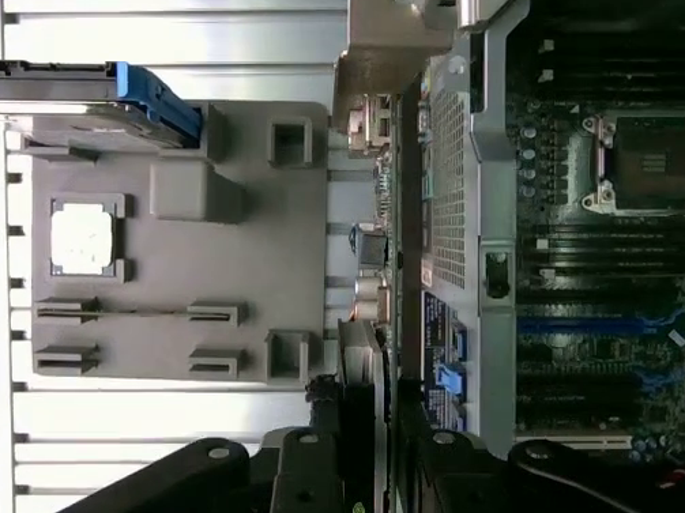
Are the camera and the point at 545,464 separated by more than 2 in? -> Yes.
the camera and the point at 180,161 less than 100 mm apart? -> No.
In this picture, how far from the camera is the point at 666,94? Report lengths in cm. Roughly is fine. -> 38 cm or so.
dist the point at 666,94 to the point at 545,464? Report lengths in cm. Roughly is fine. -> Straight line: 37 cm.
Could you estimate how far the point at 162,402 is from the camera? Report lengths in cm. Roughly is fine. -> About 41 cm.
